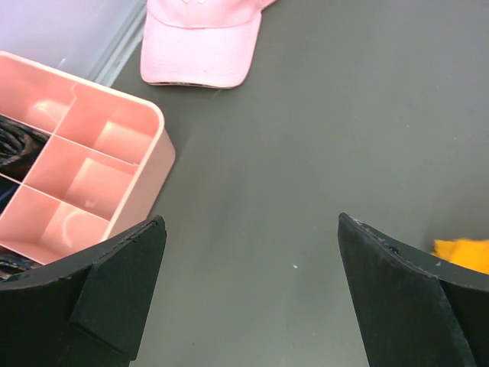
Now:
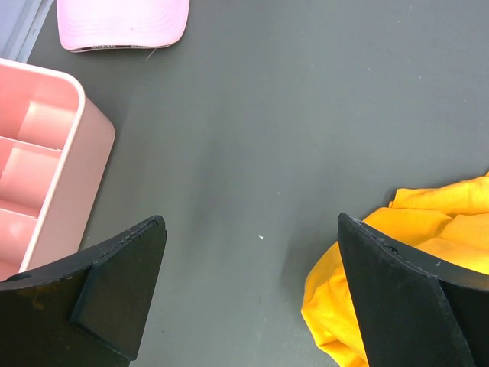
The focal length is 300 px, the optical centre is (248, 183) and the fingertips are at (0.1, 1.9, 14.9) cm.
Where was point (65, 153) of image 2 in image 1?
[141, 167]
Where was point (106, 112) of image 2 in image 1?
[171, 137]
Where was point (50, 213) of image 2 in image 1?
[120, 218]
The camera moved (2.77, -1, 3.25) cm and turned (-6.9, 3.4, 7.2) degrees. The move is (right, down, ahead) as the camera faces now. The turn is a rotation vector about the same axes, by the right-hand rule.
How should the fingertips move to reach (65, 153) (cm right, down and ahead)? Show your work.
Match in image 1: (141, 167)
Lens distortion: small
Without the rotation = (141, 167) rotated by (6.9, -3.4, -7.2) degrees = (116, 145)
Shift in x = 116 - 65 = 51 px
Pixels from centre = 116 - 248 = -132 px
Depth = (focal length * move right - pixels from centre * move ahead) / shift = (300 * 2.77 - (-132) * 3.25) / 51 = (831 - (-429)) / 51 = 1260 / 51 = 24.7 cm
Right of the camera ~ -15.3 cm
Down from the camera ~ -2.6 cm
From the fingertips = (right, down, depth) - fingertips = (-15.3, -2.6, 24.7) - (0.1, 1.9, 14.9) = (-15.4, -4.5, 9.8) cm
Between the fingers? no
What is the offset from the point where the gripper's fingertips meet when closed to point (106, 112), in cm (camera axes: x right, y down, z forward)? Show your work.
Match in image 1: (171, 137)
Lens distortion: small
Without the rotation = (171, 137) rotated by (6.9, -3.4, -7.2) degrees = (142, 110)
Shift in x = 142 - 106 = 36 px
Pixels from centre = 142 - 248 = -106 px
Depth = (focal length * move right - pixels from centre * move ahead) / shift = (300 * 2.77 - (-106) * 3.25) / 36 = (831 - (-344.5)) / 36 = 1175.5 / 36 = 32.7 cm
Right of the camera ~ -15.7 cm
Down from the camera ~ -8.0 cm
From the fingertips = (right, down, depth) - fingertips = (-15.7, -8.0, 32.7) - (0.1, 1.9, 14.9) = (-15.8, -9.9, 17.8) cm
Between the fingers? no
